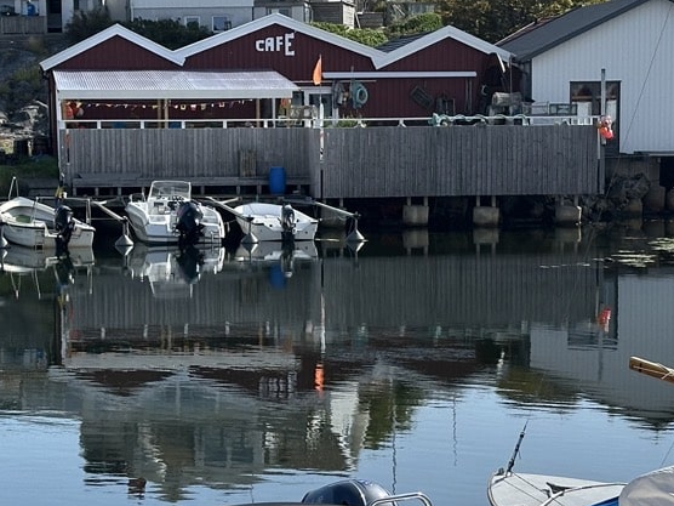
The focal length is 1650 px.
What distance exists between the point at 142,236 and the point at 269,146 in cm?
571

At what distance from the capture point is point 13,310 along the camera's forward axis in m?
35.8

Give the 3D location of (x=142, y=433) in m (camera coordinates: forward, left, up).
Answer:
(22.30, 2.65, -2.46)

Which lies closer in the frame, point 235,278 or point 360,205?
point 235,278

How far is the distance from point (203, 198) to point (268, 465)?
31.9m

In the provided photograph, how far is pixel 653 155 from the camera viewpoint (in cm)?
5538

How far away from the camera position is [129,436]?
22.2 metres

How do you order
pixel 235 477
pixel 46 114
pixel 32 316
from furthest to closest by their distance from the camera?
pixel 46 114
pixel 32 316
pixel 235 477

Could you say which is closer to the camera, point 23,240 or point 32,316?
point 32,316

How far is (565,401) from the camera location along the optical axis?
81.6ft

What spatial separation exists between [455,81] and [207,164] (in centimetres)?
971

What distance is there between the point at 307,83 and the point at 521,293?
20.7m

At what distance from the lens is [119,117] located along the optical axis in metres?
55.5

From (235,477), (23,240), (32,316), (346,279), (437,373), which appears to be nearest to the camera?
(235,477)

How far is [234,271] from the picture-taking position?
43707 mm

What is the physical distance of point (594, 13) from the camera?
5575 cm

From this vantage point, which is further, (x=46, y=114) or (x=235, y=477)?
(x=46, y=114)

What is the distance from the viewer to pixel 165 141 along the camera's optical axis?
52442 millimetres

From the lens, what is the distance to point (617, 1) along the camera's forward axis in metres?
55.6

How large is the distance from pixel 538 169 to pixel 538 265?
394 inches

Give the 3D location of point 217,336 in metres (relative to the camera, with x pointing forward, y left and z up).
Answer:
(31.73, 2.31, -1.62)

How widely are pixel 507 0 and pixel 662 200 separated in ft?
52.6

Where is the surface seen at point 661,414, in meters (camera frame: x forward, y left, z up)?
(23.85, -4.69, -2.34)
